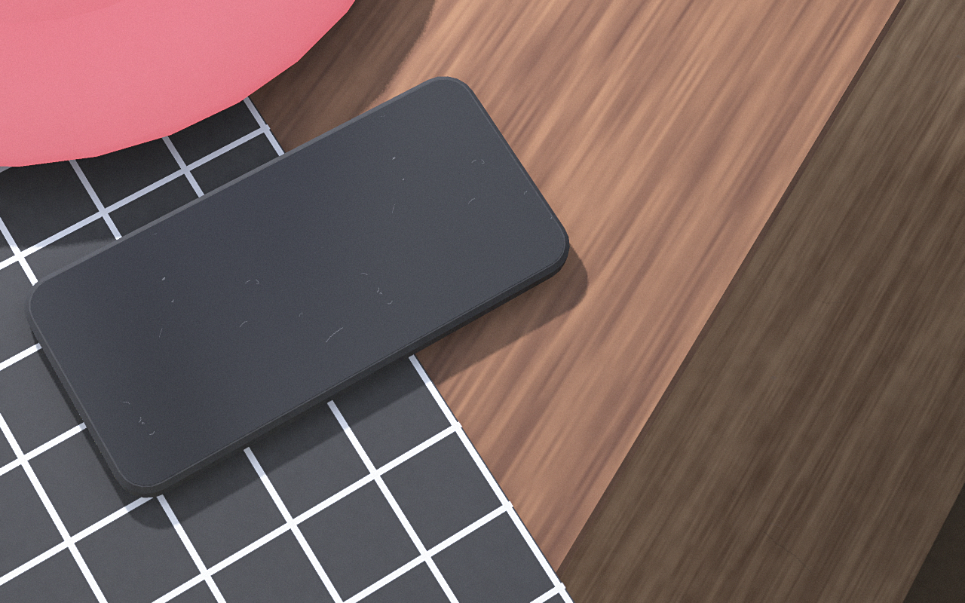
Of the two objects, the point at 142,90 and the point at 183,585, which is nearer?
the point at 183,585

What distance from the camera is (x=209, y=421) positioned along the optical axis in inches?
18.78

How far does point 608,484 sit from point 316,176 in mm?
125

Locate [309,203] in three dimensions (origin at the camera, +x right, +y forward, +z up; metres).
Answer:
(-0.051, 0.502, 0.029)

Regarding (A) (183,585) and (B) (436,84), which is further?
(B) (436,84)

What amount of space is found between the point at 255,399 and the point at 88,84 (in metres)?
0.109

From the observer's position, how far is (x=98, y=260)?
0.490m

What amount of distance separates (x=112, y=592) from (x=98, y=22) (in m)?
0.174

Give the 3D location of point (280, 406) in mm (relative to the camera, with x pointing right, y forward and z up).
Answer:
(-57, 480, -30)

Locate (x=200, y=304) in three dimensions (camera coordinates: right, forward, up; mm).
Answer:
(-81, 488, -1)

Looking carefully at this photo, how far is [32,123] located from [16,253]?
38 mm

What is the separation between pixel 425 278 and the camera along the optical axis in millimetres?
497

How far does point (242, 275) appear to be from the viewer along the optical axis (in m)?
0.492

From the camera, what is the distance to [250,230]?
49.7 centimetres

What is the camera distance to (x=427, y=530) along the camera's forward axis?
481mm

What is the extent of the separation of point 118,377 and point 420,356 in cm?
8.7

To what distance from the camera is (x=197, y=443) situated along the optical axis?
0.474m

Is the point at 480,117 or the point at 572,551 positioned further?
the point at 480,117

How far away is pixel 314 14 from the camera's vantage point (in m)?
0.514

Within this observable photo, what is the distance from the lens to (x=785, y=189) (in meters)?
0.529

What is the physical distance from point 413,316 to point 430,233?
1.04 inches
